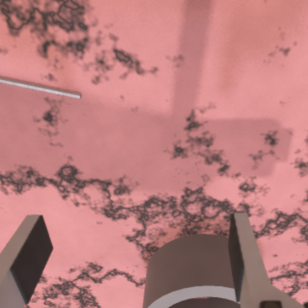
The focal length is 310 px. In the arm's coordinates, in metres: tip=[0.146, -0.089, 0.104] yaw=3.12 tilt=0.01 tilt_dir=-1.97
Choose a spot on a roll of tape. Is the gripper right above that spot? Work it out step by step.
Roll of tape: pixel (189, 279)
Spot straight below the gripper: (154, 139)
Gap right in the picture: about 0.024 m
Gap up in the picture: about -0.093 m
Picture right, in the arm's axes = (cos(yaw), sin(yaw)) = (cos(3.12), sin(3.12)) = (-1.000, 0.022)
Picture up, in the arm's axes = (-sin(yaw), cos(yaw)) = (-0.022, -1.000)
Move = gap right * picture right + gap up * picture up = 0.024 * (-1.000, 0.022) + (-0.093) * (-0.022, -1.000) = (-0.022, 0.094) m
New position = tip + move = (0.146, -0.089) + (-0.022, 0.094) = (0.124, 0.005) m
Length of the move = sqrt((-0.022)^2 + 0.094^2) = 0.097 m
Lined up (within 0.02 m)? 0.097 >= 0.02, so no
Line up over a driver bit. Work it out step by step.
Driver bit: pixel (23, 84)
Spot straight below the gripper: (154, 139)
Gap right in the picture: about -0.076 m
Gap up in the picture: about 0.040 m
Picture right, in the arm's axes = (cos(yaw), sin(yaw)) = (cos(3.12), sin(3.12)) = (-1.000, 0.022)
Picture up, in the arm's axes = (-sin(yaw), cos(yaw)) = (-0.022, -1.000)
Move = gap right * picture right + gap up * picture up = -0.076 * (-1.000, 0.022) + 0.040 * (-0.022, -1.000) = (0.075, -0.042) m
New position = tip + move = (0.146, -0.089) + (0.075, -0.042) = (0.221, -0.131) m
Length of the move = sqrt(0.075^2 + (-0.042)^2) = 0.086 m
Lined up before the move (within 0.02 m)? 0.086 >= 0.02, so no
